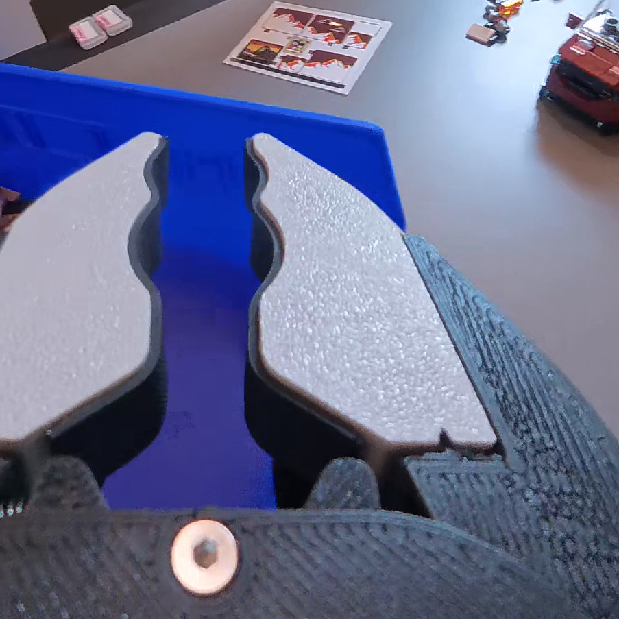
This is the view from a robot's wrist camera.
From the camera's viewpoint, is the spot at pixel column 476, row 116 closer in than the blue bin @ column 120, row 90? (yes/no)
no
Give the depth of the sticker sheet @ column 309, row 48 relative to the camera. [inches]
14.8 inches
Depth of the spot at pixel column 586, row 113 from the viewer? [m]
0.327 meters
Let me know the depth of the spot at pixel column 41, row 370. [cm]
7.0 centimeters
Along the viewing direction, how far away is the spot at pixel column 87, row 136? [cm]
25.5 centimeters
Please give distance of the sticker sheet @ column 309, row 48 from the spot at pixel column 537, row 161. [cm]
17.0 centimeters
